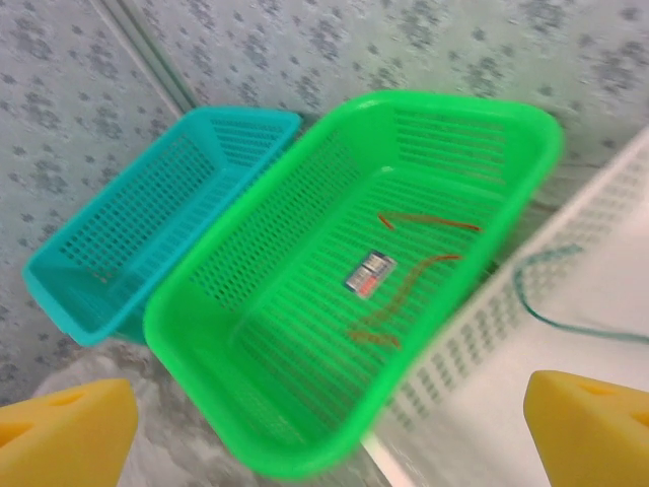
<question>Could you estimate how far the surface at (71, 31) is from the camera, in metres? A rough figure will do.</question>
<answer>0.54m</answer>
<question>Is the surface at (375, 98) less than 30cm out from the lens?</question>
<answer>nope</answer>
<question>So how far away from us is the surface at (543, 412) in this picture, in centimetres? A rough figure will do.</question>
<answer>9cm</answer>
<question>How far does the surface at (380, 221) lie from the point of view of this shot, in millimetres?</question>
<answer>463mm</answer>
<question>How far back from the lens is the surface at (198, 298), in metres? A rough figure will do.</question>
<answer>0.41m</answer>
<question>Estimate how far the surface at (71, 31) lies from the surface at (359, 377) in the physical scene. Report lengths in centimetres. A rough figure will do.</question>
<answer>59cm</answer>
